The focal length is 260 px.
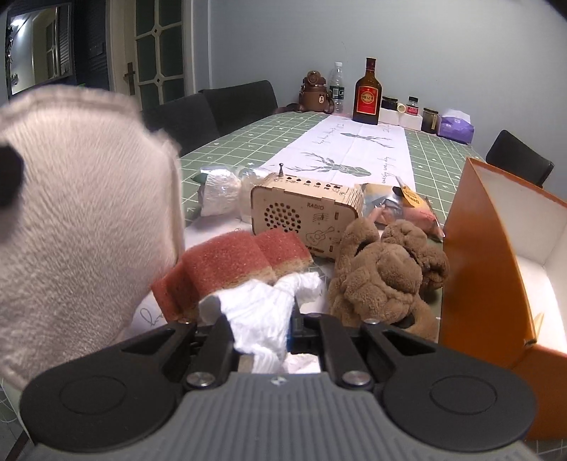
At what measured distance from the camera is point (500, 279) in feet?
0.399

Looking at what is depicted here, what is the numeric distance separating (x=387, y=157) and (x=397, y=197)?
300 millimetres

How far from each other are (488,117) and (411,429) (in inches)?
48.31

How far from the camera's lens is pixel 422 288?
22.9cm

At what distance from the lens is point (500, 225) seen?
0.139 metres

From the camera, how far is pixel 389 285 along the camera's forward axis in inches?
7.40

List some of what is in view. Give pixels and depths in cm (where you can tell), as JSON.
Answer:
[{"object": "red sponge", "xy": [230, 266]}, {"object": "crumpled white cloth", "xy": [262, 312], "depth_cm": 10.1}, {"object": "snack bag", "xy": [408, 209], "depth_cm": 31.2}, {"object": "liquor bottle", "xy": [369, 92], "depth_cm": 79.3}, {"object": "purple tissue pack", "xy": [455, 126], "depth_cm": 78.7}, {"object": "wooden radio", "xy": [305, 213], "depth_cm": 26.1}]

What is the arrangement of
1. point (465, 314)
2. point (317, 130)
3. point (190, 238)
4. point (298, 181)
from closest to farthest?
1. point (465, 314)
2. point (298, 181)
3. point (190, 238)
4. point (317, 130)

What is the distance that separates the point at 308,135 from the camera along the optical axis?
67.3cm

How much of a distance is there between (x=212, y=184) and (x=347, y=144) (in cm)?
44.7

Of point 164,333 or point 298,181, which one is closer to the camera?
point 164,333

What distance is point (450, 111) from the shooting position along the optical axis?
0.814 metres

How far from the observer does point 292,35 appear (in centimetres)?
88.9

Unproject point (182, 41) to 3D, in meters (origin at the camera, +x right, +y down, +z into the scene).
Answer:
(-0.570, -1.144, 1.145)

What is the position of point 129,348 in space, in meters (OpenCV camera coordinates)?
(-0.045, 0.033, 0.066)

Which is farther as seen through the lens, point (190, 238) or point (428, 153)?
point (428, 153)

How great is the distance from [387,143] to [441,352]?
0.712 m

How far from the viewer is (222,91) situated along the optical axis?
0.695 metres
